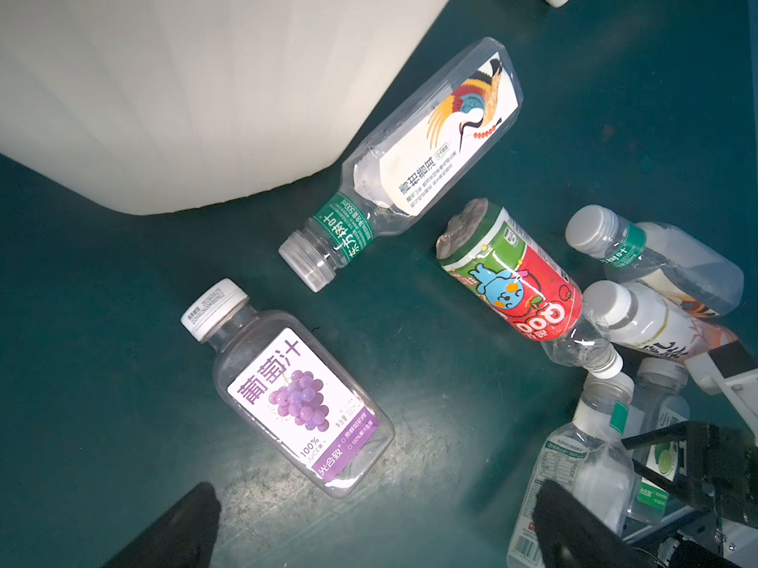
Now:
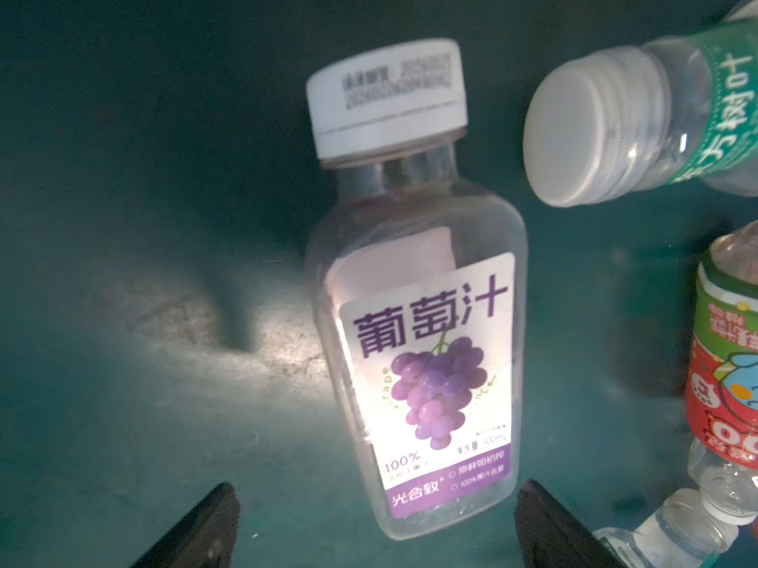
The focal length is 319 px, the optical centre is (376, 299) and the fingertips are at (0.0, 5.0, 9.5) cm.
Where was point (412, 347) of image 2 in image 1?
[273, 388]
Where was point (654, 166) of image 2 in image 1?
[328, 263]
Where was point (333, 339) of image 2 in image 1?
[234, 403]
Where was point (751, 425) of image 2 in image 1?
[521, 316]
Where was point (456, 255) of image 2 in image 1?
[263, 342]
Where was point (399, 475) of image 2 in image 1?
[313, 455]
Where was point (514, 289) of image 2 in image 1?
[302, 339]
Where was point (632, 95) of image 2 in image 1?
[302, 247]
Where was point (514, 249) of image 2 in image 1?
[288, 325]
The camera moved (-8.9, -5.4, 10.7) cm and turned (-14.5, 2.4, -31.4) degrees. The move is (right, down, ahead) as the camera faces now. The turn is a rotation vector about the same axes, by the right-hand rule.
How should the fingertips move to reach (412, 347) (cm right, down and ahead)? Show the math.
Same point in image 1: (273, 388)
Lens distortion: small
With the camera's turn undone = (273, 388) rotated by (14.5, -2.4, 31.4) degrees = (250, 240)
Disparity in x = 250 - 412 = -162 px
Pixels from centre = 250 - 376 = -126 px
Depth = (focal length * move right - pixels from centre * move ahead) / disparity = (319 * (-8.9) - (-126) * 10.7) / (-162) = (-2839.1 - (-1348.2)) / (-162) = -1490.9 / (-162) = 9.2 cm
Right of the camera = (x - centre x) * depth / focal length = (412 - 376) * 9.2 / 319 = 1.0 cm
Down from the camera = (y - centre y) * depth / focal length = (347 - 299) * 9.2 / 319 = 1.4 cm
Offset = (right, down, depth) - fingertips = (1.0, 1.4, 9.2) - (0.0, 5.0, 9.5) = (1.0, -3.6, -0.3) cm
Between the fingers? no
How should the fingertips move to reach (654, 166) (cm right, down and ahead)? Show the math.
Same point in image 1: (328, 263)
Lens distortion: small
With the camera's turn undone = (328, 263) rotated by (14.5, -2.4, 31.4) degrees = (362, 155)
Disparity in x = 362 - 654 = -292 px
Pixels from centre = 362 - 376 = -14 px
Depth = (focal length * move right - pixels from centre * move ahead) / disparity = (319 * (-8.9) - (-14) * 10.7) / (-292) = (-2839.1 - (-149.8)) / (-292) = -2689.3 / (-292) = 9.2 cm
Right of the camera: about 8.0 cm
Down from the camera: about -3.6 cm
Offset = (right, down, depth) - fingertips = (8.0, -3.6, 9.2) - (0.0, 5.0, 9.5) = (8.0, -8.6, -0.3) cm
Between the fingers? no
